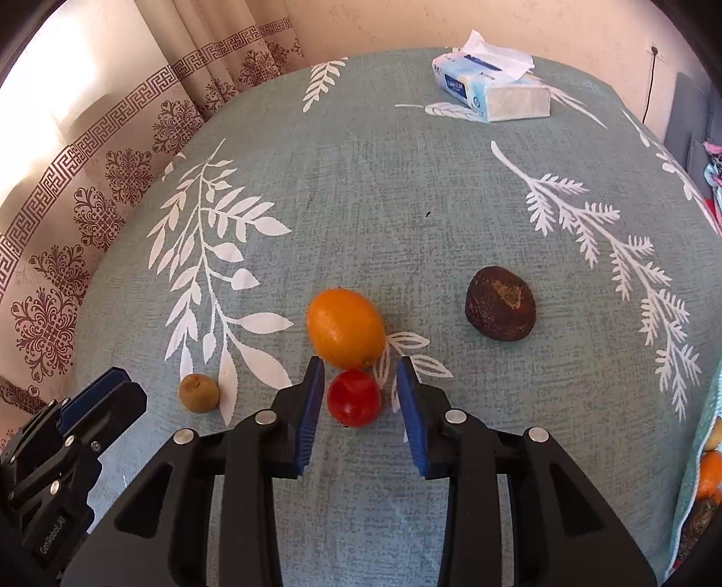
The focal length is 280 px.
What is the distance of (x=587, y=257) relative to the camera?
0.14 metres

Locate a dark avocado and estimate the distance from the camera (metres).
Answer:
(501, 309), 0.122 metres

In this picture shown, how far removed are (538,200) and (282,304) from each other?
201mm

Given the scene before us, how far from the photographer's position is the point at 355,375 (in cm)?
12.9

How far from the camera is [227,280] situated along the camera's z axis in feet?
0.67

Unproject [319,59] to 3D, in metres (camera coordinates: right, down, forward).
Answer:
(-0.148, -0.908, 0.773)

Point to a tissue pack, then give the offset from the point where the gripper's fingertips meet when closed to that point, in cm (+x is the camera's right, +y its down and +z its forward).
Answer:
(489, 90), offset (12.5, -23.3, 6.0)

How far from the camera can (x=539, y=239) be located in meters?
0.15

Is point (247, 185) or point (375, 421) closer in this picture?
point (375, 421)

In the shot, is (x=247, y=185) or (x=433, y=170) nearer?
(x=433, y=170)

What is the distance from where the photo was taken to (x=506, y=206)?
0.17 m

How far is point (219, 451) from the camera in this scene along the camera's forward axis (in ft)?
0.22

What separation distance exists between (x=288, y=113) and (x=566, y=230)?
0.37 metres

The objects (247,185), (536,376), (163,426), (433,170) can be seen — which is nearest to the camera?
(536,376)

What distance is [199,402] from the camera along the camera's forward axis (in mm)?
143

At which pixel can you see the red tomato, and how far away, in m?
[354,399], 0.122 m

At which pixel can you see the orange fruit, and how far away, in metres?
(346, 328), 0.128 metres

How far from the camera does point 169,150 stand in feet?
1.37

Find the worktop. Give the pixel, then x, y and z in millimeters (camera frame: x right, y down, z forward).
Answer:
(406, 189), at (37, -82, 201)

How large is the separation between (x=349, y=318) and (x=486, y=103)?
0.25m

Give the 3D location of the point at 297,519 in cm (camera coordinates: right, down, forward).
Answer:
(-3.2, 12.0, 11.1)

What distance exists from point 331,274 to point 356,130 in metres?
0.18
